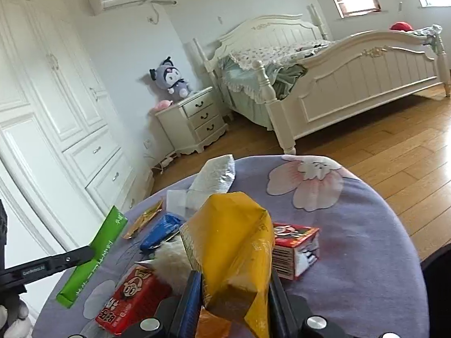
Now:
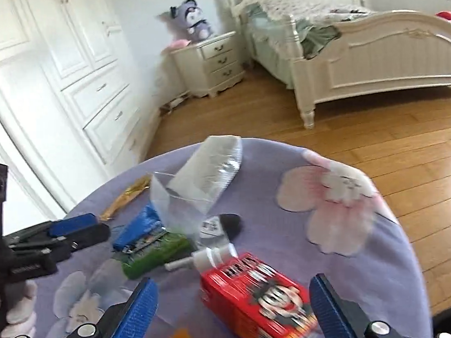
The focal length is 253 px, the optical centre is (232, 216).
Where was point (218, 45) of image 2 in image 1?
[198, 102]
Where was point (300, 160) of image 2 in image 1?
[280, 161]
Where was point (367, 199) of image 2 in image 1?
[334, 171]
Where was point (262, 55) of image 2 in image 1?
[240, 105]
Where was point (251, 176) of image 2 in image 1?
[245, 181]
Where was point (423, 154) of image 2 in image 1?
[401, 161]
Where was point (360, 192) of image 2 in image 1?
[329, 168]
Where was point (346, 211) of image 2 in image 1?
[320, 182]
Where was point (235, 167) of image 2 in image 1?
[231, 178]
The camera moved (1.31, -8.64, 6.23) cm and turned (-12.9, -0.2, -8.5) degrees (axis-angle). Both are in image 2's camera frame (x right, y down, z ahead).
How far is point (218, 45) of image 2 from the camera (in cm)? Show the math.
Same point in image 1: (198, 102)
Lens distortion: too large to triangulate
Estimated depth ≈ 215.5 cm
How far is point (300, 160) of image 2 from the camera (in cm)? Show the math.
Same point in image 1: (280, 161)
Lens distortion: small
Without the rotation = (280, 161) rotated by (12.9, 0.2, 8.5) degrees = (297, 106)
Shift in y = 106 - 160 = -54 px
Pixels from centre = 106 - 216 = -110 px
Depth = (focal length * move down - pixels from centre * move ahead) / shift = (253 * (-8.64) - (-110) * 6.23) / (-54) = (-2185.92 - (-685.3)) / (-54) = -1500.62 / (-54) = 27.8 cm
